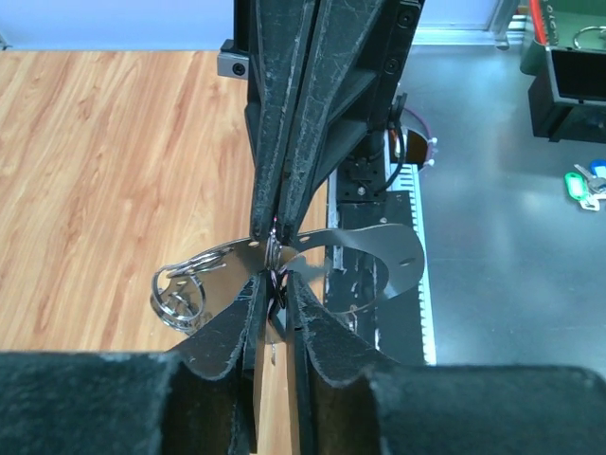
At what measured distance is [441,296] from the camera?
0.52 m

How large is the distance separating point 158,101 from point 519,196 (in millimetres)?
595

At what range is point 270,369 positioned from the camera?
1.568 ft

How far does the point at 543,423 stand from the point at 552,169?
68.5cm

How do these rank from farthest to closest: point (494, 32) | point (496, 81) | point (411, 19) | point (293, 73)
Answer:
1. point (494, 32)
2. point (496, 81)
3. point (411, 19)
4. point (293, 73)

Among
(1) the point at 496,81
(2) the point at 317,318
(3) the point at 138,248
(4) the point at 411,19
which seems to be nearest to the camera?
(2) the point at 317,318

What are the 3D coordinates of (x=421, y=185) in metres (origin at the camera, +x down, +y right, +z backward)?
(-0.061, 0.171, -0.605)

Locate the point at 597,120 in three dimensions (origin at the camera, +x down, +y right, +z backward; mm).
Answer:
(-150, 416, -599)

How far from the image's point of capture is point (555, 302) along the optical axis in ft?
1.69

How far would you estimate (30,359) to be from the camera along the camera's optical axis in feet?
0.11

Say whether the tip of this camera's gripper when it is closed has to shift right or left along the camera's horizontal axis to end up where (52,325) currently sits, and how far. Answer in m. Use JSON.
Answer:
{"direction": "left", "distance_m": 0.312}

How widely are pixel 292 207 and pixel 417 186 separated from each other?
51.2 cm

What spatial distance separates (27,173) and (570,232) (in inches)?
31.71

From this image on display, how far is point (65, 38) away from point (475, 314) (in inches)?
36.65

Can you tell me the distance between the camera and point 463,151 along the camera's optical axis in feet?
2.08

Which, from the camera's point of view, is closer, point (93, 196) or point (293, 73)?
point (293, 73)

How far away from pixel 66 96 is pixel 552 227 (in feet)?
2.67

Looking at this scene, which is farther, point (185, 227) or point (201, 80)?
point (201, 80)

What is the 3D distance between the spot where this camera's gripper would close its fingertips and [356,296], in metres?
0.39

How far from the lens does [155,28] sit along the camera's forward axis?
0.81 m

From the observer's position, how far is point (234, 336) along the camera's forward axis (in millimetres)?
87

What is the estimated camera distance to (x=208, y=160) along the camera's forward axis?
0.64 meters

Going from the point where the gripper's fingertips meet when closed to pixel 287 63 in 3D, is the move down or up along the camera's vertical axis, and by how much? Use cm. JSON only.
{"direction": "up", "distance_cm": 6.7}

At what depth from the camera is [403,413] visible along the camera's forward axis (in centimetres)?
3.4

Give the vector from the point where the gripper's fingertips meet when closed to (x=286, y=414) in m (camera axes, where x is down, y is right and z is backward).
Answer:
(0.190, -0.009, -0.304)

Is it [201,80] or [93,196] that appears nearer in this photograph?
[93,196]

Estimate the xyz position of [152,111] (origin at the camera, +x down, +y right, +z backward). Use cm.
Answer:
(-20.0, -25.9, -69.2)
